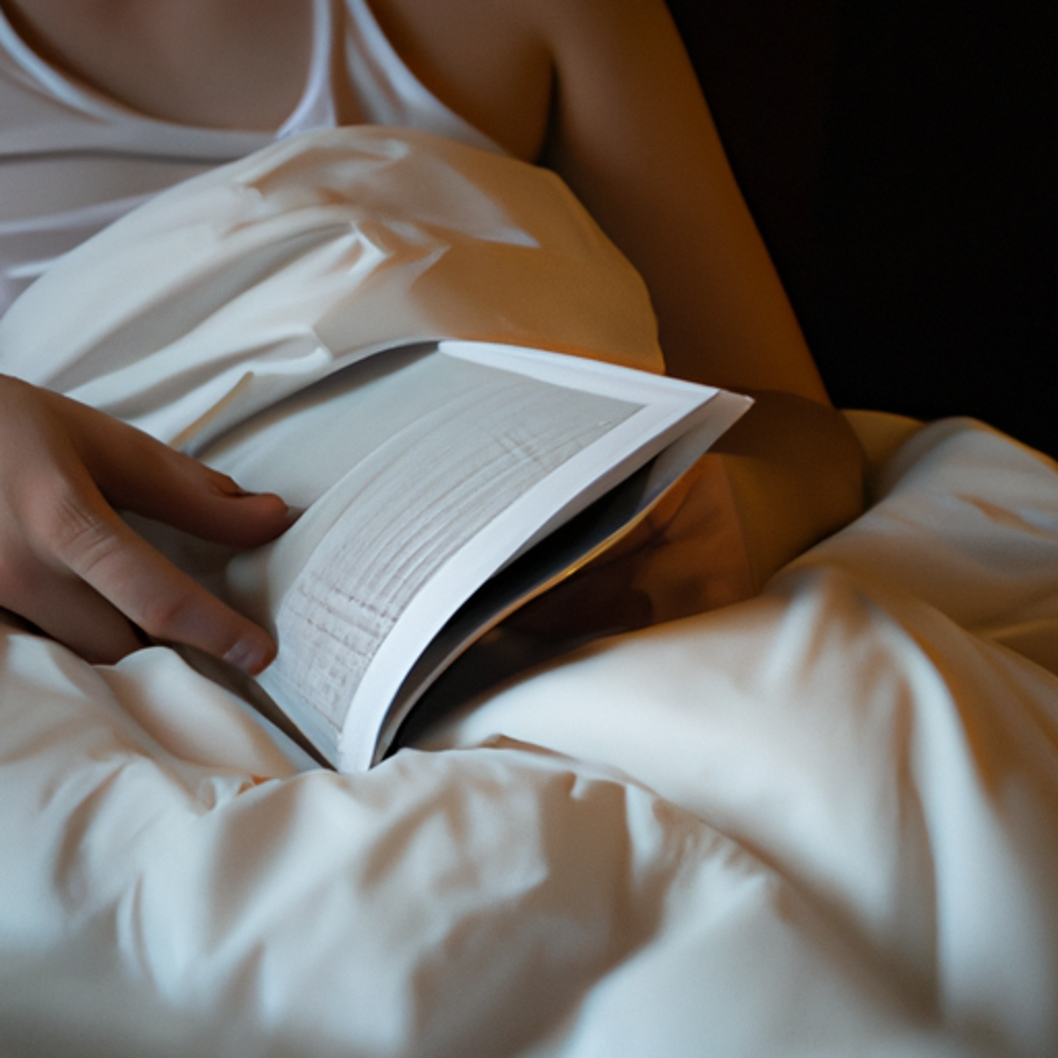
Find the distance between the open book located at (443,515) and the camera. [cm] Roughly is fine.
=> 53
